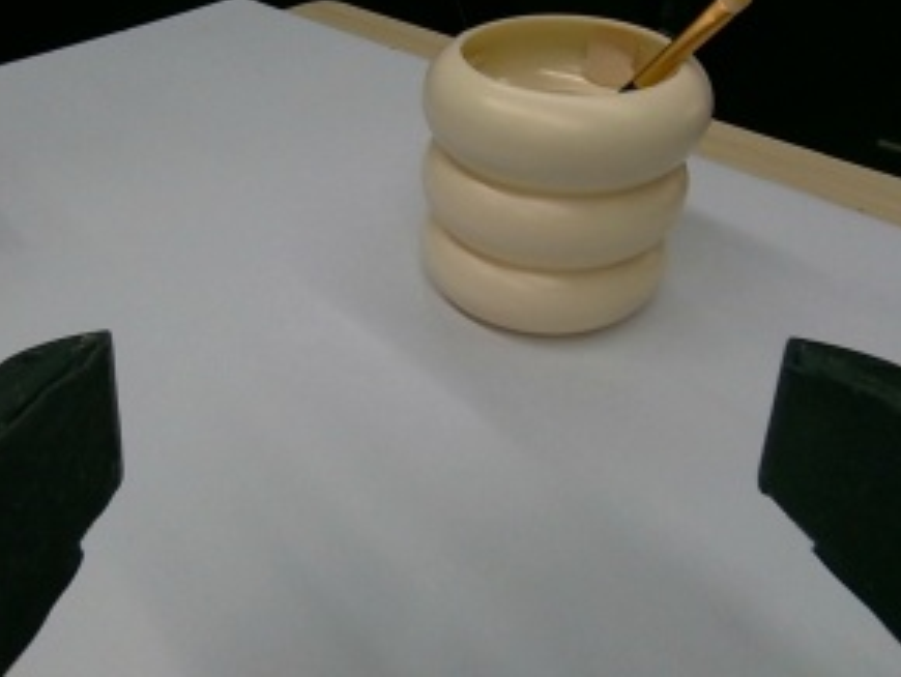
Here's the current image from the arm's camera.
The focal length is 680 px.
How wide does the hand have to open to take the cup, in cm?

9.6 cm

